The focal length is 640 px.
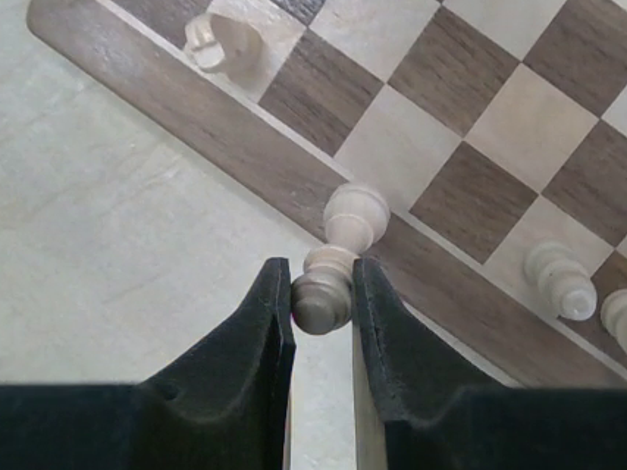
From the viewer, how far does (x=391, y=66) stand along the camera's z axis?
20.0cm

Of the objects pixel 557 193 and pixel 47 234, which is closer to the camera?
pixel 557 193

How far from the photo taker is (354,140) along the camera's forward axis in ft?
0.681

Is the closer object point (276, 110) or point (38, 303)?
point (276, 110)

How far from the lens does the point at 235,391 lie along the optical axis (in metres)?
0.074

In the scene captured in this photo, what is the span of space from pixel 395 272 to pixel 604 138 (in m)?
0.079

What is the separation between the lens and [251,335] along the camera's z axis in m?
0.097

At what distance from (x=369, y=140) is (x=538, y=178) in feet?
0.182

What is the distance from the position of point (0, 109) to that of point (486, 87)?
0.603ft

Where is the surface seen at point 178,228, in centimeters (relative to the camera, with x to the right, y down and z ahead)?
(-5.2, -0.3, 25.0)

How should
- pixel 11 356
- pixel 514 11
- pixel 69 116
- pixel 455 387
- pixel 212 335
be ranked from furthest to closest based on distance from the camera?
1. pixel 11 356
2. pixel 69 116
3. pixel 514 11
4. pixel 212 335
5. pixel 455 387

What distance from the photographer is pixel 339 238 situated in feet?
0.518

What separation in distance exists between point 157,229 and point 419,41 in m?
0.123

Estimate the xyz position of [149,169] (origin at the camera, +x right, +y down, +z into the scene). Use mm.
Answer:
(-63, -25, 246)

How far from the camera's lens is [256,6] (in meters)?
0.202

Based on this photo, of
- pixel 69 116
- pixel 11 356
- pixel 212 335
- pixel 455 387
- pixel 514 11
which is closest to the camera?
pixel 455 387

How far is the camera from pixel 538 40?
0.192m

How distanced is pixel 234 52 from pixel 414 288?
97 mm

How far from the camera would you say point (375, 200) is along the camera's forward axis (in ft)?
0.562

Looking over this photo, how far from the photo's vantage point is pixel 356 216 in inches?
6.47

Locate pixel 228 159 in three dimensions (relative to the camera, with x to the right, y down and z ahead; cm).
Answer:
(-2.9, -2.6, 21.5)

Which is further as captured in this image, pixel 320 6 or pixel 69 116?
pixel 69 116
